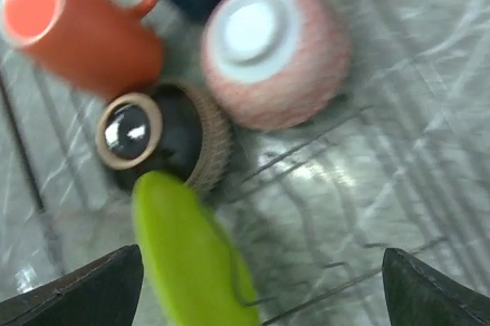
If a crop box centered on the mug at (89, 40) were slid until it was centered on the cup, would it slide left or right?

right

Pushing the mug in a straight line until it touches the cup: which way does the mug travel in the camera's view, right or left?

right

